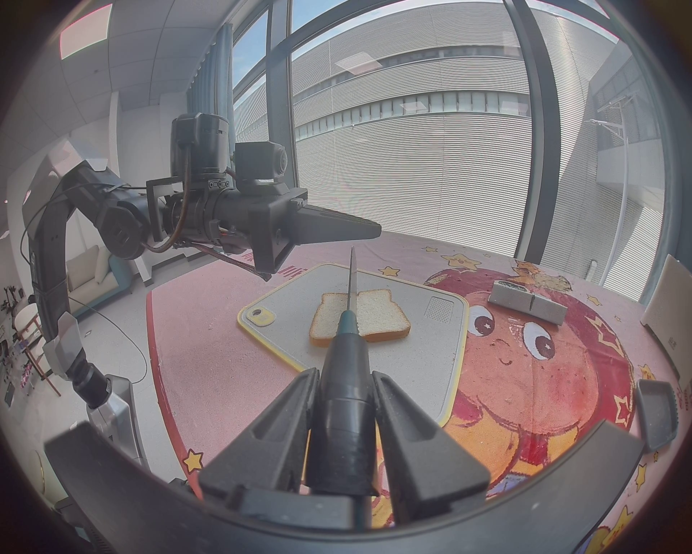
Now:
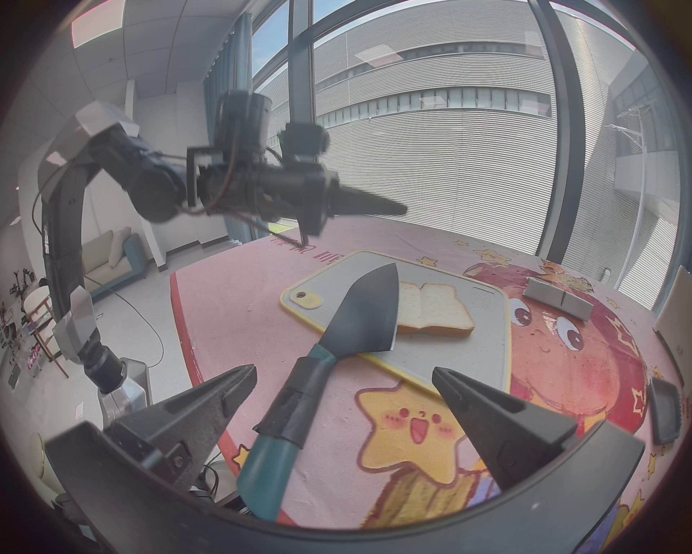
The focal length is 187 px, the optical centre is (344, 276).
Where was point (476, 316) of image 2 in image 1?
[428, 328]
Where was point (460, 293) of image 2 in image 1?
[416, 304]
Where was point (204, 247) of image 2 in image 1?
[189, 261]
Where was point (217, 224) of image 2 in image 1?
hidden
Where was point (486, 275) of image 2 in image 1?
[449, 282]
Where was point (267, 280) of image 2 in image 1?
[230, 298]
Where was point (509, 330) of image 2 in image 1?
[463, 341]
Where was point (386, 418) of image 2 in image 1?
hidden
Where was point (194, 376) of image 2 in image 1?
[159, 390]
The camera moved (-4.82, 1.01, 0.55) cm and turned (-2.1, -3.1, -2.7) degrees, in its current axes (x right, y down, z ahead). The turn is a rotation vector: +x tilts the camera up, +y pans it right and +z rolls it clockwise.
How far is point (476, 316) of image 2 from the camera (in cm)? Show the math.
In image 1: (428, 328)
Lens distortion: too large to triangulate
Depth ≈ 18.1 cm
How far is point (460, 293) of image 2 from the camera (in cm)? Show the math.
In image 1: (416, 304)
Lens distortion: too large to triangulate
Depth ≈ 21.9 cm
